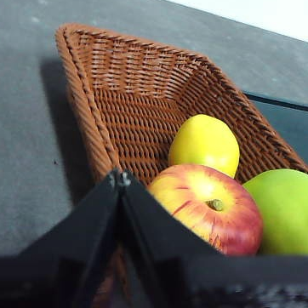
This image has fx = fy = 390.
What left/right and up/down correction puts the green apple near (300,215) dead ahead of the jaws? Answer in metres. Use signs: + is left and down. -0.109, 0.075
The lemon near (204,145), left of the hand or right of it? right
Before grasping the red apple near (209,209), what lateral and vertical alignment move is needed? Answer in metres. Positive means left and down. -0.048, 0.059
